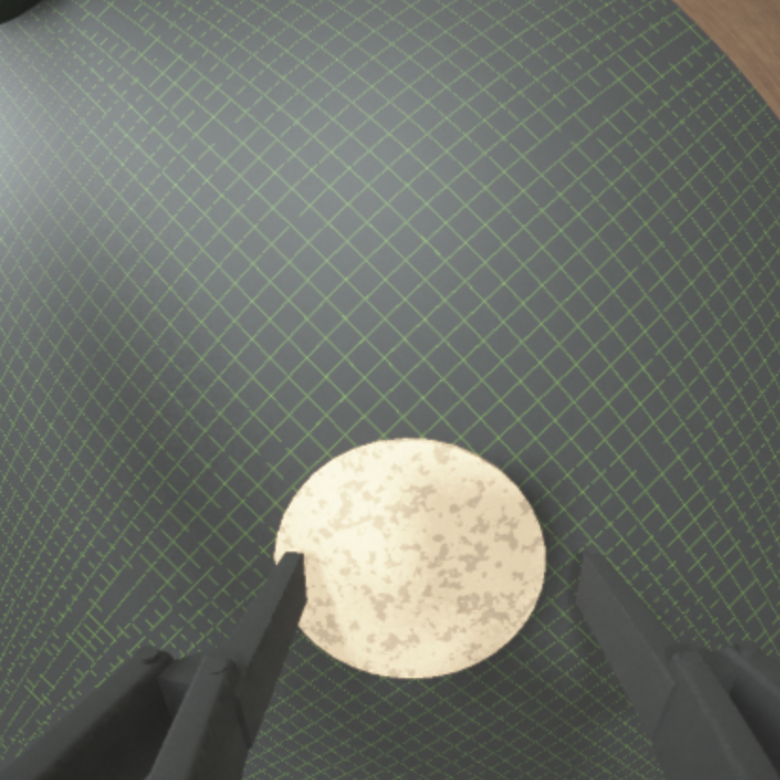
end effector tip to the point at (48, 697) distance: 9 inches
the coaster @ (414, 558) distance to camera: 6 inches
pre-approach gripper alignment for the point at (244, 31): left by 3 inches / up by 7 inches
